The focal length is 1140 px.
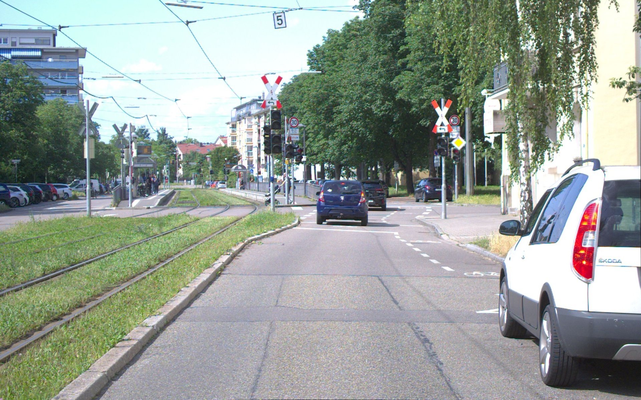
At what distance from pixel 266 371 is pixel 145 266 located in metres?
10.00

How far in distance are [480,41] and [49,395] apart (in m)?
12.8

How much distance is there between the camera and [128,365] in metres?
8.95

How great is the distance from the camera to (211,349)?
10141 mm

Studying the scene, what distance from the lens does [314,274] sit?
18.1 metres

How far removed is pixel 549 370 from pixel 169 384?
2.78 metres

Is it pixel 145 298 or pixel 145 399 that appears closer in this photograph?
pixel 145 399

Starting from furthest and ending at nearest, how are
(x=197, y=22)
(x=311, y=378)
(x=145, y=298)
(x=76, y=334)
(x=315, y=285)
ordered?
(x=197, y=22)
(x=315, y=285)
(x=145, y=298)
(x=76, y=334)
(x=311, y=378)

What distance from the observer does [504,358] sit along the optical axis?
386 inches

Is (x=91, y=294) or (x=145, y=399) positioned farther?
(x=91, y=294)

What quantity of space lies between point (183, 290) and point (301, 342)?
405cm

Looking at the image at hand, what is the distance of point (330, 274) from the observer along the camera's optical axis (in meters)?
18.1

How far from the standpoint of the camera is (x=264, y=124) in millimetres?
43028

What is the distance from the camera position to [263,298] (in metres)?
14.4

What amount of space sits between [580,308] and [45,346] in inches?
186

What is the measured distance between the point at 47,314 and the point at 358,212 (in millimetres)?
25339

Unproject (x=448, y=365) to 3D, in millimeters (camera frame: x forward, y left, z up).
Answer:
(9431, -1076, -1394)

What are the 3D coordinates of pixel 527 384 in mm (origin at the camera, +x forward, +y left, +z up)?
(8628, -1578, -1413)

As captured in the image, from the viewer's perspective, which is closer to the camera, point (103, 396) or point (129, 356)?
point (103, 396)

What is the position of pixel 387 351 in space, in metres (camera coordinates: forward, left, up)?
(10.14, -0.61, -1.38)

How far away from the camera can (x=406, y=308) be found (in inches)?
527

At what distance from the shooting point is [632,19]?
30530mm

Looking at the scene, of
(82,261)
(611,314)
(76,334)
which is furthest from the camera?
(82,261)
